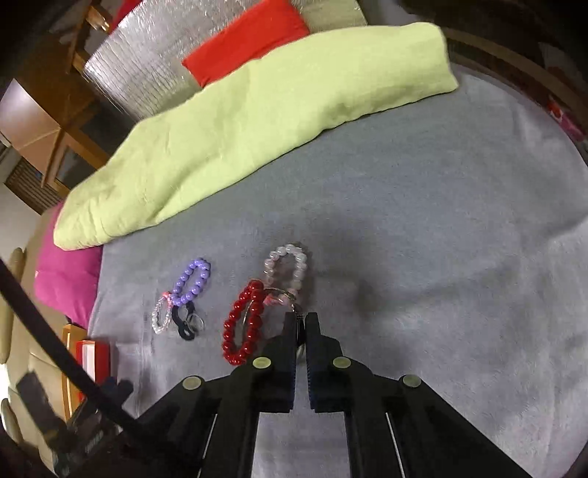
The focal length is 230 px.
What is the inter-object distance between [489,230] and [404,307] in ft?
0.300

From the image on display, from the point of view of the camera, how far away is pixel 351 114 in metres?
0.221

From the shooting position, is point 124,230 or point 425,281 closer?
point 425,281

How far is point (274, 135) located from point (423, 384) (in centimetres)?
27.3

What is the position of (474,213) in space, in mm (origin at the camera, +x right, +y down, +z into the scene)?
(138, -35, 133)

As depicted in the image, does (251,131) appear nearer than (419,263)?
No

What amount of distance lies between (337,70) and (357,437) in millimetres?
298

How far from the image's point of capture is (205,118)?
0.261 metres

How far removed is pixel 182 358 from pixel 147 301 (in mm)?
129

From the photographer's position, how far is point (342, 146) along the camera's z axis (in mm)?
221

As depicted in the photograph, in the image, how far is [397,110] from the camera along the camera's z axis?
8.40 inches

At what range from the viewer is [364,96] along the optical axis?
0.196 m

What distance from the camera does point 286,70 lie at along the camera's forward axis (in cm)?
21.8

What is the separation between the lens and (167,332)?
223mm

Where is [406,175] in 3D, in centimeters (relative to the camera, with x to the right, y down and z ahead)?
(9.6, -7.4, 17.3)

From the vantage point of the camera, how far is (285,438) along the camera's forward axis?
12.5 centimetres

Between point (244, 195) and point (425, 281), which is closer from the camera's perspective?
point (425, 281)
